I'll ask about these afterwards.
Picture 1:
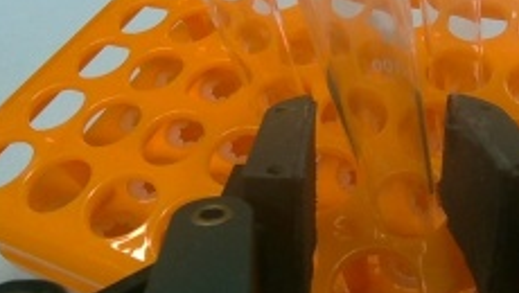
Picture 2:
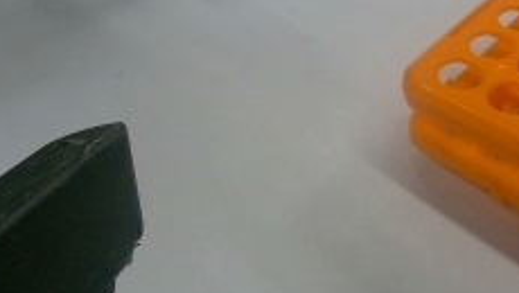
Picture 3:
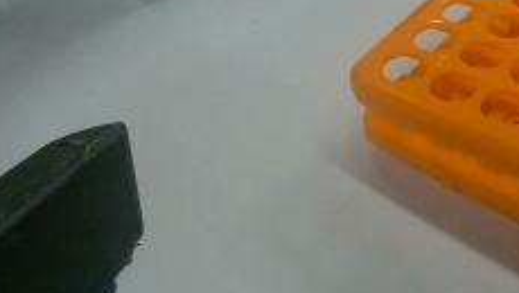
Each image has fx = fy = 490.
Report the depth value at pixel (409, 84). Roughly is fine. 0.18 metres
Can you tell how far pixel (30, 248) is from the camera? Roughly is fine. 0.07 metres
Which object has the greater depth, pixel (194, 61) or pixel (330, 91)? pixel (194, 61)
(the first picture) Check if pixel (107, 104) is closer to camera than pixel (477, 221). no
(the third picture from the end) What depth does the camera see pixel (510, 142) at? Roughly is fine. 0.08 metres
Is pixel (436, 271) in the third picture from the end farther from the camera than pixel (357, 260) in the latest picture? no
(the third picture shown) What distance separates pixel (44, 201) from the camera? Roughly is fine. 0.07 metres
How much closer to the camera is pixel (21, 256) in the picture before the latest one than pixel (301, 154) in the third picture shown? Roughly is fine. 0.18 metres
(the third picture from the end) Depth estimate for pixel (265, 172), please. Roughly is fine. 0.08 metres
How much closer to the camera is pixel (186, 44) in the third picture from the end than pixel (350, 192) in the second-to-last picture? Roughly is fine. 0.05 metres
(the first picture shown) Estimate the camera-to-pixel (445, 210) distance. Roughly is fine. 0.09 metres
